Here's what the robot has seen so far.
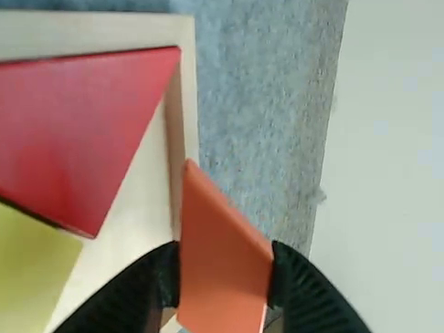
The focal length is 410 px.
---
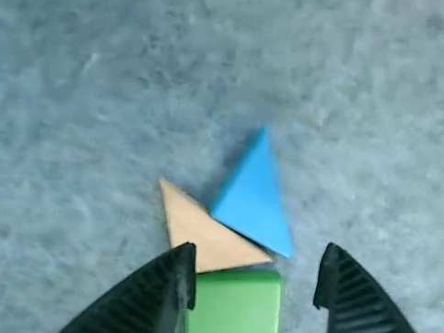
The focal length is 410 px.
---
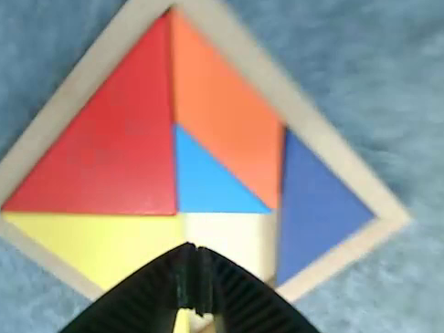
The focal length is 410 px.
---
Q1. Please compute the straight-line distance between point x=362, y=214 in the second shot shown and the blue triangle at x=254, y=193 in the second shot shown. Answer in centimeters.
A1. 4.4 cm

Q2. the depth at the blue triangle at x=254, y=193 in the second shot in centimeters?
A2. 13.9 cm

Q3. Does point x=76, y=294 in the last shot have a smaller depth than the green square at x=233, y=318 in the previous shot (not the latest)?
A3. No

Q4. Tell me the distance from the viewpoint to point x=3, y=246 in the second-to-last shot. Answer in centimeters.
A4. 14.7 cm

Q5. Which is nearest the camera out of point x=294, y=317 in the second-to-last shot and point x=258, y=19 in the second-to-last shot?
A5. Point x=258, y=19 in the second-to-last shot

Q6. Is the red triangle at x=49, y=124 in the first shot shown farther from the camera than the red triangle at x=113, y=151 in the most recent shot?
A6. No

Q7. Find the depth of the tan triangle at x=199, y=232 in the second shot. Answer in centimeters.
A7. 14.1 cm

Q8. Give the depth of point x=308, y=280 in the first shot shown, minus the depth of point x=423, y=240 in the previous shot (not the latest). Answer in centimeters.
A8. -5.5 cm

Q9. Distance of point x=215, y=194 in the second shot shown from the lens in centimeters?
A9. 14.8 cm

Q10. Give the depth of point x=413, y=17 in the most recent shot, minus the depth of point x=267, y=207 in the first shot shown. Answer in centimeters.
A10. -14.7 cm

